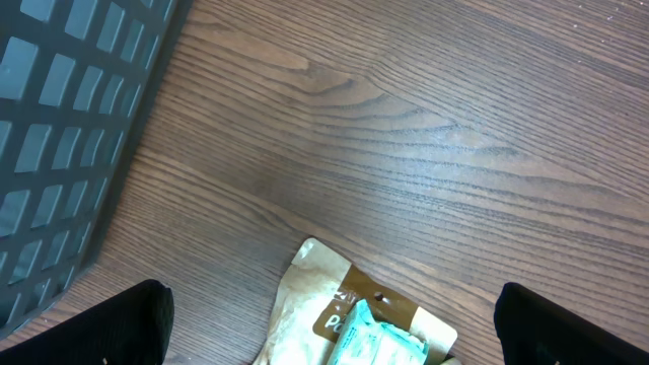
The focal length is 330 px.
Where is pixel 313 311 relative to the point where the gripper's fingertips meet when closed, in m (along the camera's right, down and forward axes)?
(-0.009, 0.070, 0.170)

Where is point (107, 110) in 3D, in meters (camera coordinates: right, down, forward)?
(-0.141, -0.047, 0.210)

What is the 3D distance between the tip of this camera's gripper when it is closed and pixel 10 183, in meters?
0.169

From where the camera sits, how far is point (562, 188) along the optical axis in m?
0.273

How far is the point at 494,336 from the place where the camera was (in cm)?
28.4

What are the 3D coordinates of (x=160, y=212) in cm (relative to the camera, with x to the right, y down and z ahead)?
(-14.4, 2.5, 28.6)

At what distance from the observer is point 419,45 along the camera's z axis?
269 millimetres

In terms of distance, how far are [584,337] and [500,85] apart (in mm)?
251

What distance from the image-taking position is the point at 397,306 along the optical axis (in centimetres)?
27.8

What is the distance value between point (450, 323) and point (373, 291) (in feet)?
0.245

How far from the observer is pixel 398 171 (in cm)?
27.6

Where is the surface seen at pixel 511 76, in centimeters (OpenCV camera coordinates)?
(15.2, -8.8, 26.8)

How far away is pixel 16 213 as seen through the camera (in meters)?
0.171

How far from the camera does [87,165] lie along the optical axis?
21.4cm

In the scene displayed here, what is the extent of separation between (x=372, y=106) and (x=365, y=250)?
12.1cm

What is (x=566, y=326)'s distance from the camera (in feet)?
0.222

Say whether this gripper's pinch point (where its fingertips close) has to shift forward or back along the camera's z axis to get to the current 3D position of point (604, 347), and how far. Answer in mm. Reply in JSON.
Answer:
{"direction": "back", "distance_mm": 34}

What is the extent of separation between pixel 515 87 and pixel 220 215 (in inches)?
10.60

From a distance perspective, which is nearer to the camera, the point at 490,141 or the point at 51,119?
the point at 51,119

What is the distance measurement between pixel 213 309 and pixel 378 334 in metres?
0.145

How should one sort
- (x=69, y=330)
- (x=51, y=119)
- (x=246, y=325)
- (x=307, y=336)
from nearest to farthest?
(x=69, y=330), (x=51, y=119), (x=307, y=336), (x=246, y=325)

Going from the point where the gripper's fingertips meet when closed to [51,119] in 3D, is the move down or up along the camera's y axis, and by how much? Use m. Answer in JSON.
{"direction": "up", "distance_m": 0.067}

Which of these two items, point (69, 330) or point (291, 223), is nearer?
point (69, 330)

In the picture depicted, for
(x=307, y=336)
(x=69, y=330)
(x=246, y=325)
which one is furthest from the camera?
(x=246, y=325)

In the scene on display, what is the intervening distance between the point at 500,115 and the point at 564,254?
0.430 ft

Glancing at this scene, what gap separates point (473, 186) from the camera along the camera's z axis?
27.5cm
